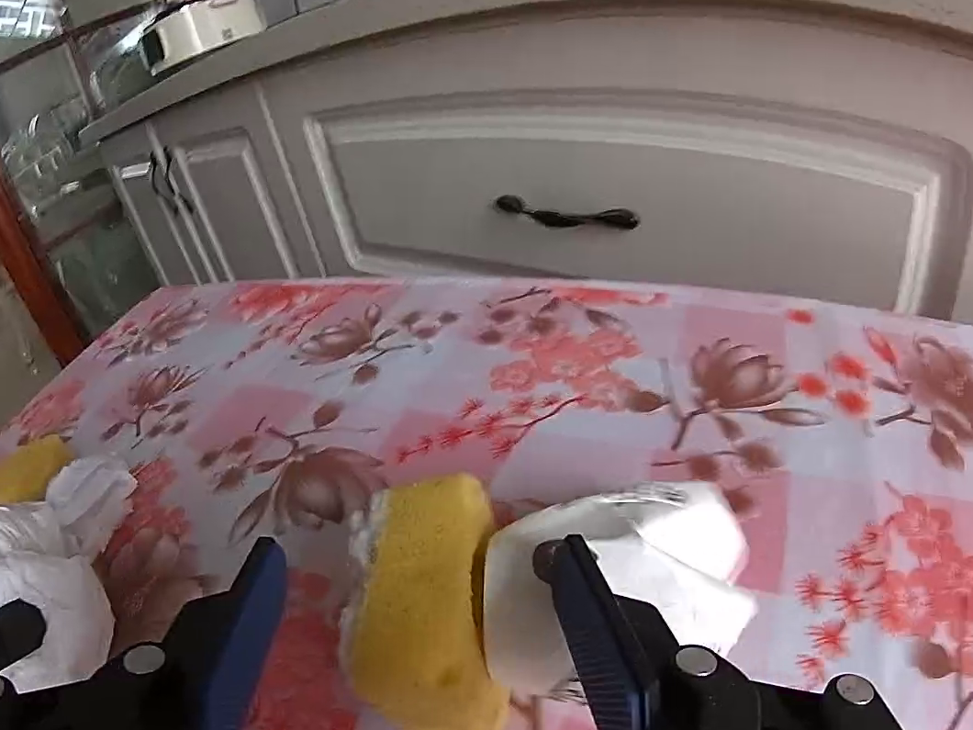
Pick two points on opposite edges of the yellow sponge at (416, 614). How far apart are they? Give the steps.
True size: about 3.1 cm
Edge pixels: (344, 621), (480, 609)
Size in the image = sqrt((480 - 344)^2 + (621 - 609)^2) = 137 px
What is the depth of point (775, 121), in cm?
26.1
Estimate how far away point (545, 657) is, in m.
0.115
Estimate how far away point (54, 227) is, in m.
1.166
